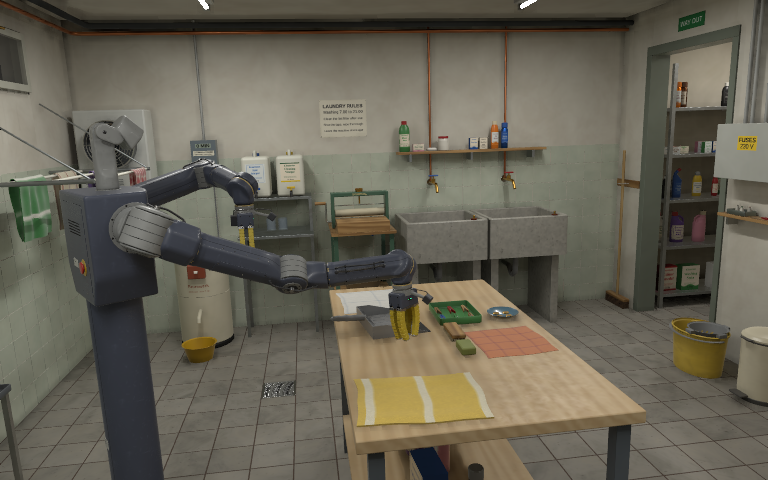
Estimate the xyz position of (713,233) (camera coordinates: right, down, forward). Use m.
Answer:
(2.935, -0.058, 4.930)

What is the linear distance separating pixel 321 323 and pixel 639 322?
249.0 cm

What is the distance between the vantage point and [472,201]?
4552 millimetres

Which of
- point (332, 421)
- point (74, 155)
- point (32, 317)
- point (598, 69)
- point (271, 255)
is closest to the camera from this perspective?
point (271, 255)

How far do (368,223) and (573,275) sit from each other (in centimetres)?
202.5

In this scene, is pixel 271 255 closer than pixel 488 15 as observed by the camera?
Yes

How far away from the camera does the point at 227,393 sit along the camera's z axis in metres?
3.32

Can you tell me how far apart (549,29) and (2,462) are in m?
4.47

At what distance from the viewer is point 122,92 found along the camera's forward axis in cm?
402.1

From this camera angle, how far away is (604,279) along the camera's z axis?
15.936 feet

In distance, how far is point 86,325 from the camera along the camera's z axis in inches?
158.06

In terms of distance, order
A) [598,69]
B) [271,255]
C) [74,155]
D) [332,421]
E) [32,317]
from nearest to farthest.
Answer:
[271,255]
[332,421]
[32,317]
[74,155]
[598,69]

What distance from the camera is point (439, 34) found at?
14.002 feet

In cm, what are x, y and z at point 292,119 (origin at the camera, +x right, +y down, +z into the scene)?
(-69.9, -92.0, 422.8)

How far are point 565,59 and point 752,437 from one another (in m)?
3.00

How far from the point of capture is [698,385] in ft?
10.58

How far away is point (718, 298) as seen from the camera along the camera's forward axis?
142.57 inches

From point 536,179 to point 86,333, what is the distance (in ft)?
12.03

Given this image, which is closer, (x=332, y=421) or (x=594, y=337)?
(x=332, y=421)

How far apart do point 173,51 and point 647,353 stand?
3929 millimetres

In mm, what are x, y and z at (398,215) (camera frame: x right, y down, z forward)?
(114, -193, 4350)

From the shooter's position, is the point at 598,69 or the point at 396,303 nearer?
the point at 396,303

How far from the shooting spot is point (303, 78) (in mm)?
4184
